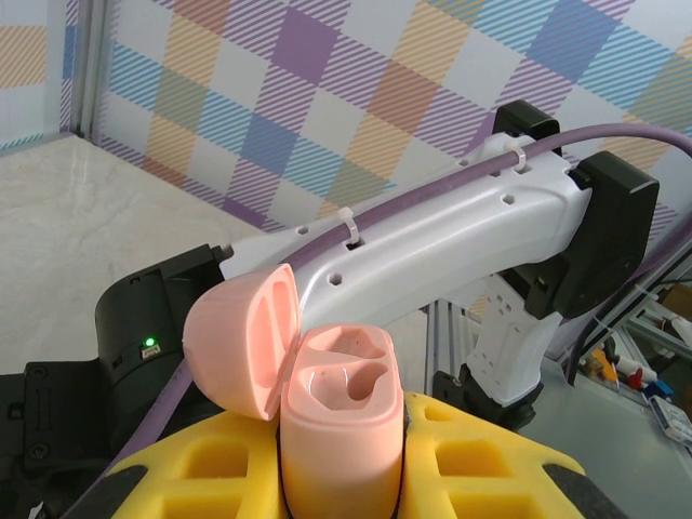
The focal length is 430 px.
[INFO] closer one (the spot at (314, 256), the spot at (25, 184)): the spot at (314, 256)
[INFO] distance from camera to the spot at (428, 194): 204mm
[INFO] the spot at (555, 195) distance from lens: 204mm
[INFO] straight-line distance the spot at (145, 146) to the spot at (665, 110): 875mm
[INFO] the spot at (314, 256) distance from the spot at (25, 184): 606mm
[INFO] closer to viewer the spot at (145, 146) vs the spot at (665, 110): the spot at (665, 110)
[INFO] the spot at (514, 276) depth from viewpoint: 322mm
